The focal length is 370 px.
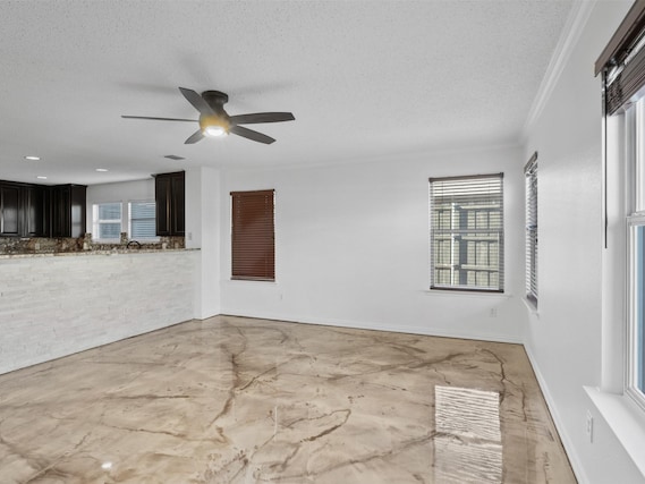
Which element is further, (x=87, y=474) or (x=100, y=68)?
(x=100, y=68)

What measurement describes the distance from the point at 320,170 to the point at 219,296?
8.98ft

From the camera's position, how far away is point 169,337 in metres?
4.92

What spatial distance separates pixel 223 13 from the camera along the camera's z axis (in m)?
1.88

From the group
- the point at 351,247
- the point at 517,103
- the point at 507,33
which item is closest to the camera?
the point at 507,33

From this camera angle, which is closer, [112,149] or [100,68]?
[100,68]

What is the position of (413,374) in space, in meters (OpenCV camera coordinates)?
(0.88, 1.28, 3.58)

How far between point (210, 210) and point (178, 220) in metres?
0.59

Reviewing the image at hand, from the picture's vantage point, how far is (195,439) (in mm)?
2429

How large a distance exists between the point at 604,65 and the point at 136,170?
20.6 feet

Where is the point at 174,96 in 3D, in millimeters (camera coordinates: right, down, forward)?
(-1179, -1152, 2911)

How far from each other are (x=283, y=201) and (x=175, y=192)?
1910 millimetres

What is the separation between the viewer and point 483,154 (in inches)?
184

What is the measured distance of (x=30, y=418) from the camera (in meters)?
2.71

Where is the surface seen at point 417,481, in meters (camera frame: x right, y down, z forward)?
(0.52, 1.31, 2.02)

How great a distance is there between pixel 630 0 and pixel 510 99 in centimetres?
175

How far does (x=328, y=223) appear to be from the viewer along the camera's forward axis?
217 inches

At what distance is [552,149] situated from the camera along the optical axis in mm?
2761

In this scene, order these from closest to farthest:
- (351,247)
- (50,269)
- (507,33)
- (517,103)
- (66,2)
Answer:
(66,2), (507,33), (517,103), (50,269), (351,247)

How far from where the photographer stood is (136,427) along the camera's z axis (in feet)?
8.44

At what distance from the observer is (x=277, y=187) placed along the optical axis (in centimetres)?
584

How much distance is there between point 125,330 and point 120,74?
3525 millimetres

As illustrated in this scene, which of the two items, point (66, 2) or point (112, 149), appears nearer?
point (66, 2)
